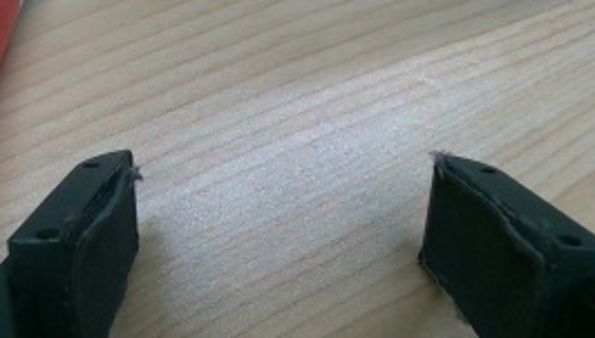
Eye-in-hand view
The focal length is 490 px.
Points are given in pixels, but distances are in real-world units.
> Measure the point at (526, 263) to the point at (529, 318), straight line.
0.8 cm
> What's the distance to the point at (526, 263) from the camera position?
7.0 cm
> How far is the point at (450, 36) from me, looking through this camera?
14.4 cm
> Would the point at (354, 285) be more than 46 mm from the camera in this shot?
yes
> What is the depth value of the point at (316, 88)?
12.9 cm
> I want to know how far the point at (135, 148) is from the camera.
11.4 cm
